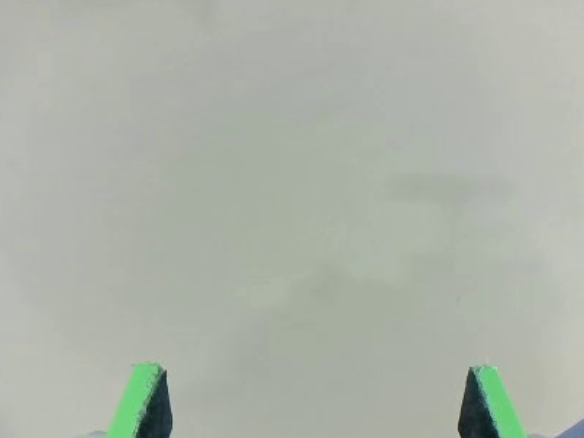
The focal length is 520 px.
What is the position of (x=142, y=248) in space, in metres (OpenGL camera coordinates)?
(-0.099, -0.019, -0.339)

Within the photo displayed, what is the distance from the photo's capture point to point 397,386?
1.281 ft

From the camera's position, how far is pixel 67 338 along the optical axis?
0.335 meters

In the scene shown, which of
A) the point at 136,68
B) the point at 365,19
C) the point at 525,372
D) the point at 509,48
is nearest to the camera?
the point at 136,68

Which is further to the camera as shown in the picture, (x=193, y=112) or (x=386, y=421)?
(x=386, y=421)

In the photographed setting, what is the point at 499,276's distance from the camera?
39.7cm

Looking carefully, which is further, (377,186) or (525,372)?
(525,372)

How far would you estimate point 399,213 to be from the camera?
37.2 centimetres

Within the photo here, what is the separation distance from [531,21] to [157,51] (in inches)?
11.38

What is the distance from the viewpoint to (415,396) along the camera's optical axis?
396 mm

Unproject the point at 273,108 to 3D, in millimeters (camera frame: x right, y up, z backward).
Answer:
(-13, 74, -344)

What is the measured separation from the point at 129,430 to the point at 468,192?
334mm

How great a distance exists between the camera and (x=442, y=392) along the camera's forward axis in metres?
0.400

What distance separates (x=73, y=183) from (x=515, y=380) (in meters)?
0.387

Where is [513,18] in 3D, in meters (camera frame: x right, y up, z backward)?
(0.174, 0.162, -0.371)

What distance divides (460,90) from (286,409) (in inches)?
10.69

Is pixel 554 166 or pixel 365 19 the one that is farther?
pixel 554 166

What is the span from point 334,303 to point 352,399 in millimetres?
80

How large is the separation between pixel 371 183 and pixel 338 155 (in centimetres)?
3.1

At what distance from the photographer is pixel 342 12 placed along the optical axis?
1.132ft

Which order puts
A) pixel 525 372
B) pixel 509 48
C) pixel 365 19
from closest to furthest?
pixel 365 19
pixel 509 48
pixel 525 372

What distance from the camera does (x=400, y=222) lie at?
0.373m

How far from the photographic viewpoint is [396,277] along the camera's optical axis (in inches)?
14.88
